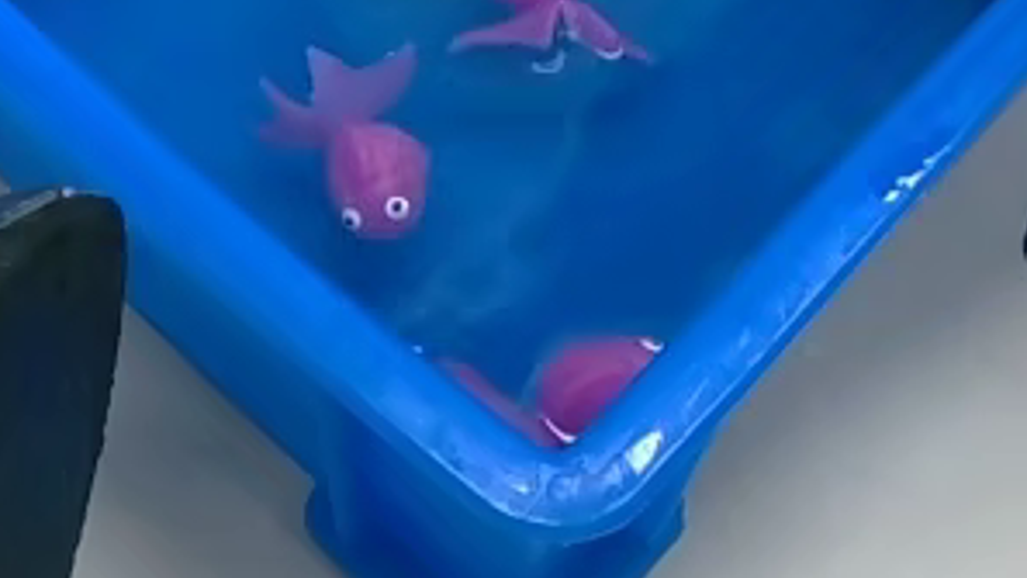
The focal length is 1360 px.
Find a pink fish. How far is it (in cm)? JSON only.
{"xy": [375, 160], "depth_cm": 22.4}
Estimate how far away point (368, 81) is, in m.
0.235
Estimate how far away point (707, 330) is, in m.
0.156
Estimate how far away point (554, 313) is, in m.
0.227
